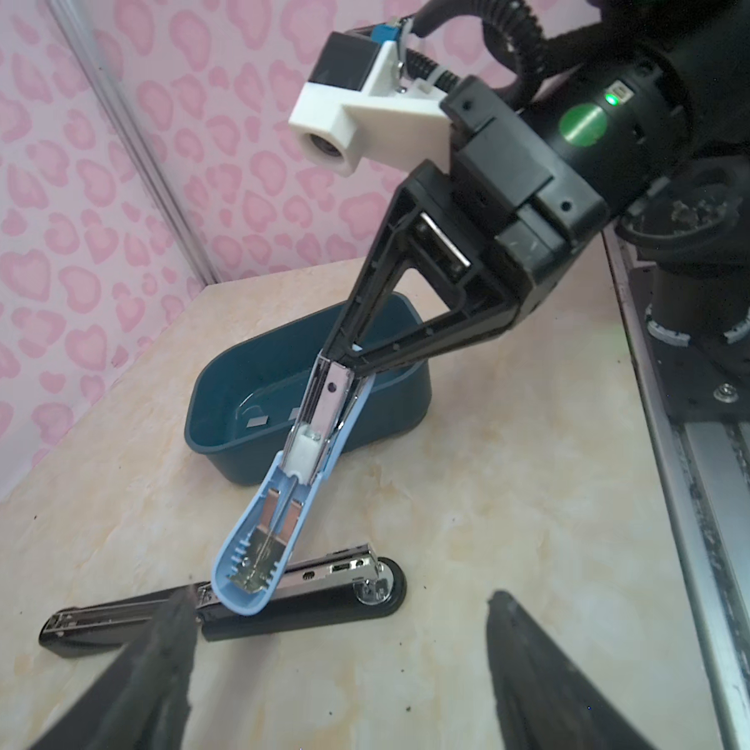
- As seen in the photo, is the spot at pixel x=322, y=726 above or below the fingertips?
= below
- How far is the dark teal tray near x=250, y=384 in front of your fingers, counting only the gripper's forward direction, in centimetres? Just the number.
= 38.7
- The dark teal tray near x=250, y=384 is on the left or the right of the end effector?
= left
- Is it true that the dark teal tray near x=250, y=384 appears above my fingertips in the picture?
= yes
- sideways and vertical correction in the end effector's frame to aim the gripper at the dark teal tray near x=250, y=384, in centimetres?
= 9.9 left and 14.9 down
